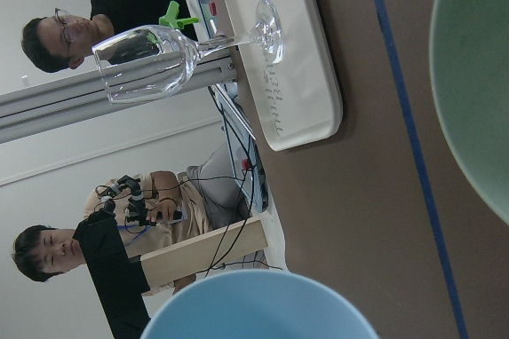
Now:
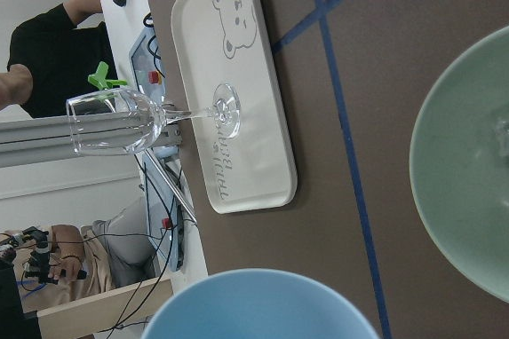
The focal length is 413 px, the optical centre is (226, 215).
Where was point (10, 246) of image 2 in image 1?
[109, 197]
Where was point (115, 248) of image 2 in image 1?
[207, 191]
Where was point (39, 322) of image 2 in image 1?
[142, 265]
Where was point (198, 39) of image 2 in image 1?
out of view
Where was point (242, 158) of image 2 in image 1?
[289, 86]
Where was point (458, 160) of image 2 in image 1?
[504, 52]
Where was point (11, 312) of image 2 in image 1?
[117, 258]
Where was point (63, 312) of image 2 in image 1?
[162, 256]
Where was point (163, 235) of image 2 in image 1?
[245, 177]
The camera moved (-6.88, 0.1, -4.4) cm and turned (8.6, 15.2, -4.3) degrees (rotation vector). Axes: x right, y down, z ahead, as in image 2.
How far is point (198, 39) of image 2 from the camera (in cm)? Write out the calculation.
Match in image 1: out of view, so can't triangulate
Estimated depth ≈ 56.9 cm
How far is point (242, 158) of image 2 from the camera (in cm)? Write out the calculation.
Match in image 1: (289, 86)
Lens distortion: small
With the camera's turn undone = (289, 86) rotated by (-8.6, -15.2, 4.3) degrees = (185, 153)
Shift in x = 185 − 242 = -57 px
Pixels from centre = 185 − 226 = -41 px
Depth = (focal length × move right − pixels from centre × move ahead) / shift = (413 × (-6.88) − (-41) × (-4.4)) / (-57) = (-2841.44 − 180.4) / (-57) = -3021.84 / (-57) = 53.0 cm
